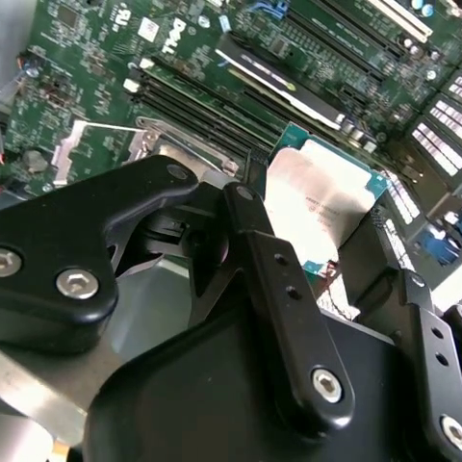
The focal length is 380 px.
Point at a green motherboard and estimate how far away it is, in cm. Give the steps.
Position in the image: (337, 69)
Edges: (17, 97), (431, 97)
Apparent span = 431 - 17 = 414 px
True span ≈ 33.1 cm
Distance from the camera = focal length · true span / apparent span = 380 · 33.1 / 414 = 30.4 cm
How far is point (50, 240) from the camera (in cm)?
7.0
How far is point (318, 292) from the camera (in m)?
0.364
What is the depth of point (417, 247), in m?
0.242
